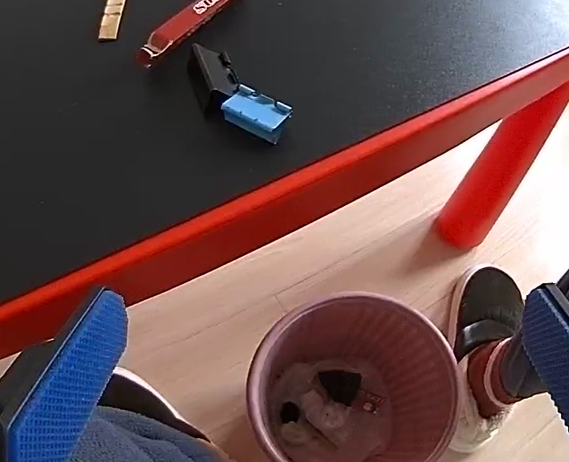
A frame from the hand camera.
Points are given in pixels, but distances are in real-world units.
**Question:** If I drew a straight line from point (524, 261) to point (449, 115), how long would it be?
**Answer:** 57.8 cm

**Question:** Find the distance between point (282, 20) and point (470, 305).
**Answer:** 51.5 cm

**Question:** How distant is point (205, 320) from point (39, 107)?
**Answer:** 47.5 cm

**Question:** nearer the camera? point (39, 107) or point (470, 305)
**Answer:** point (39, 107)

